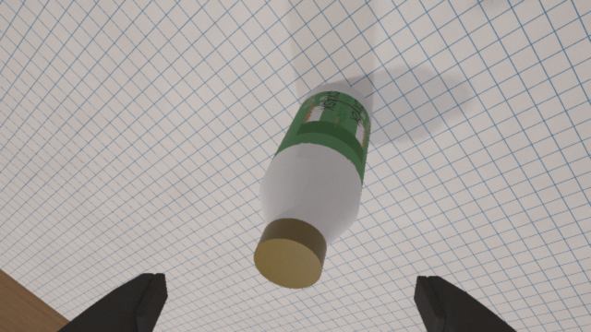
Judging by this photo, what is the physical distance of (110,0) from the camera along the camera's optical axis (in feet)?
0.889

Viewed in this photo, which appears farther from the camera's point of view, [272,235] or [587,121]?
[587,121]

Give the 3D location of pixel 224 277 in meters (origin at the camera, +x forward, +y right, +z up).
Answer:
(0.412, -0.076, -0.119)

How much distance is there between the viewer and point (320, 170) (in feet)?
0.594

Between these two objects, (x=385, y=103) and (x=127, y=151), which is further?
(x=127, y=151)

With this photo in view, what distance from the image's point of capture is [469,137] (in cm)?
26.5

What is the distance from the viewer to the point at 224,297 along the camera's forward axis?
432 mm

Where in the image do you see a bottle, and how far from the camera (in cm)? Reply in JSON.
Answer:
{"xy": [313, 184], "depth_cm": 17.7}

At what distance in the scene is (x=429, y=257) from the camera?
33.2 centimetres

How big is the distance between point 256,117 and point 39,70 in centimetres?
18.9

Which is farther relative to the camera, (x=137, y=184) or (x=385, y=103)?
(x=137, y=184)

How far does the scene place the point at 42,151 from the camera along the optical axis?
37.1 cm

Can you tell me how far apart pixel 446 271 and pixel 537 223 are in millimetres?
85

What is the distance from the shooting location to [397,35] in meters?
0.240

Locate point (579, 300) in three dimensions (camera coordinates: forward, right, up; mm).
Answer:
(320, 237, -112)

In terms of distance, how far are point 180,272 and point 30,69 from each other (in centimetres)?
24.4

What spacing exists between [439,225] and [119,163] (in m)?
0.288

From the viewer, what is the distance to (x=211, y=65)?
11.05 inches
